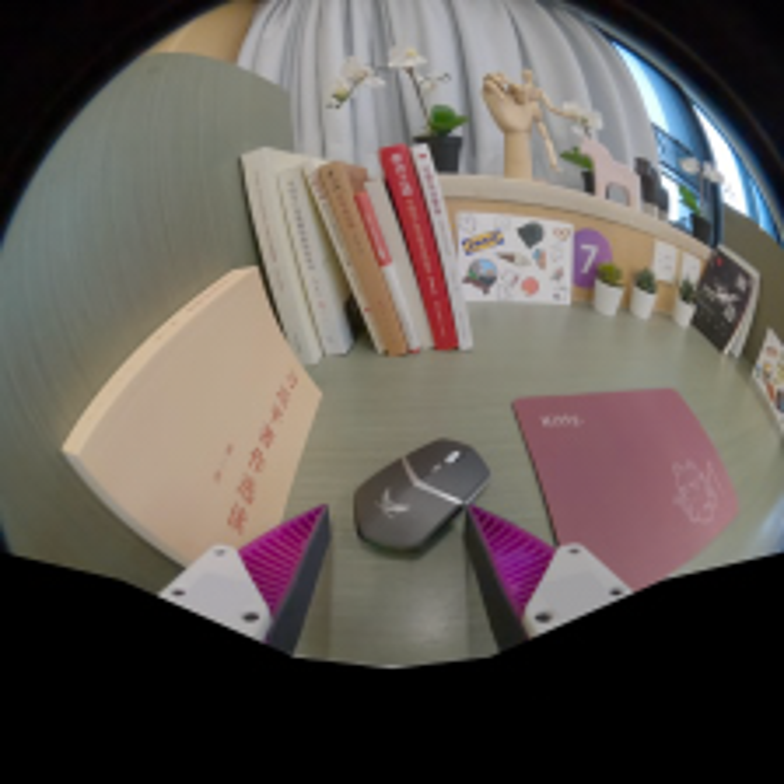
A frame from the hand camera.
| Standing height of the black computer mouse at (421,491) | 30 mm |
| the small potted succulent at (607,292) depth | 418 mm |
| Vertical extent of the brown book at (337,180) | 220 mm |
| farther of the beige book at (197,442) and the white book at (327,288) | the white book |
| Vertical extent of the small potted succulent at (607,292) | 84 mm |
